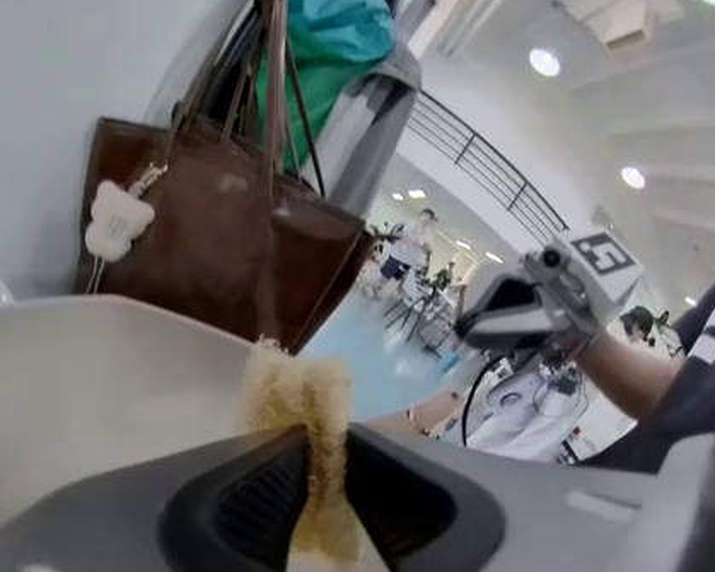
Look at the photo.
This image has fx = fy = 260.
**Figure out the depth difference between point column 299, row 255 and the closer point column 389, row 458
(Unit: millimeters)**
212 millimeters.

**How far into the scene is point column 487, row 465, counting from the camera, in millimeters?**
66 millimeters.

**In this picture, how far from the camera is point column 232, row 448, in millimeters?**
72 millimeters.

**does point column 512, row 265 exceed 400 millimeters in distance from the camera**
Nope.

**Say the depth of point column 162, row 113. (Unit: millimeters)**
245 millimeters.

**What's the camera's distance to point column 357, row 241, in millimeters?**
322 millimeters.

